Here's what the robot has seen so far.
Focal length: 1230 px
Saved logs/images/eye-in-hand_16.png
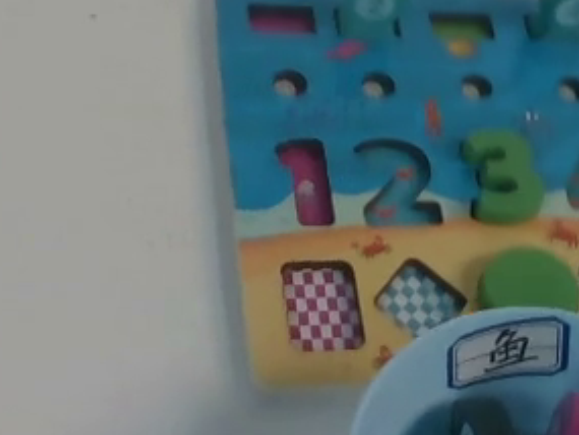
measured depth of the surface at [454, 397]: 36.4 cm
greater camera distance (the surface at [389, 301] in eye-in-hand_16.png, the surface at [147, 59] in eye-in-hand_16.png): the surface at [147, 59] in eye-in-hand_16.png
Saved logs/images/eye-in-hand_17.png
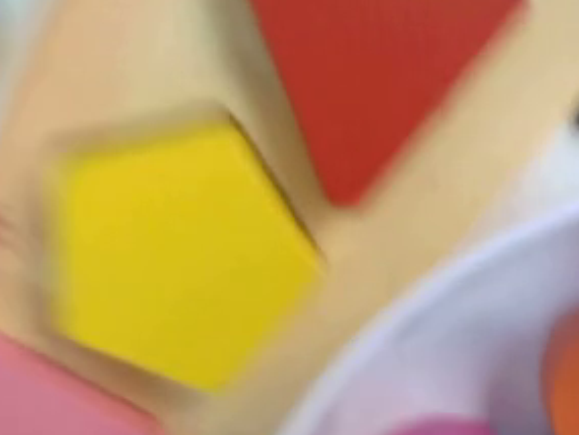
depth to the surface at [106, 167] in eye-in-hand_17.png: 17.0 cm
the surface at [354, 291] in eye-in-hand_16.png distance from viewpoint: 40.1 cm
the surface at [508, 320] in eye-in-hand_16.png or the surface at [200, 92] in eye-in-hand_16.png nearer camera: the surface at [508, 320] in eye-in-hand_16.png
